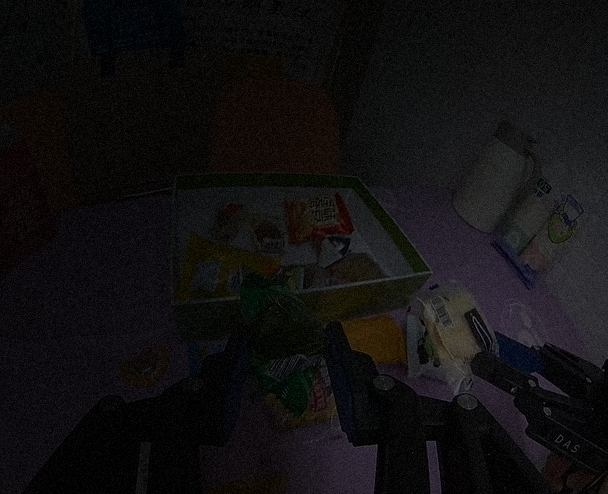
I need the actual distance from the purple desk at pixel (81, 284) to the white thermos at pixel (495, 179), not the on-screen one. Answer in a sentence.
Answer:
They're about 736 millimetres apart.
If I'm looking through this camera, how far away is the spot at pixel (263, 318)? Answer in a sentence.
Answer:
The depth is 108 millimetres.
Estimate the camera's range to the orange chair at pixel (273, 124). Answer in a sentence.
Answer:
The camera is 658 millimetres from the orange chair at pixel (273, 124).
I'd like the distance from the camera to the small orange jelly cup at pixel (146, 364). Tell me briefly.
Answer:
Maybe 204 millimetres.
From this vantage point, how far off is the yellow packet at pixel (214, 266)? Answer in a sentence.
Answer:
Its depth is about 274 millimetres.
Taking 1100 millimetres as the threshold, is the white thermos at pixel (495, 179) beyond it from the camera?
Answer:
nope
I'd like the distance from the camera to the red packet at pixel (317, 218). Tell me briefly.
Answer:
About 398 millimetres.
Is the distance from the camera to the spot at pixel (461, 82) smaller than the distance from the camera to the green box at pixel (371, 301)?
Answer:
nope
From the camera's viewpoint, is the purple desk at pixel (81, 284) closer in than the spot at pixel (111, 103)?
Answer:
yep
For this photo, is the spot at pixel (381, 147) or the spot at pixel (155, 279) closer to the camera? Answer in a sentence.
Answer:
That would be the spot at pixel (155, 279).
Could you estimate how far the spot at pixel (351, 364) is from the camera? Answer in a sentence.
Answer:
It's 83 millimetres away.
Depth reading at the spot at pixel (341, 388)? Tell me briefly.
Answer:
Estimated at 78 millimetres.
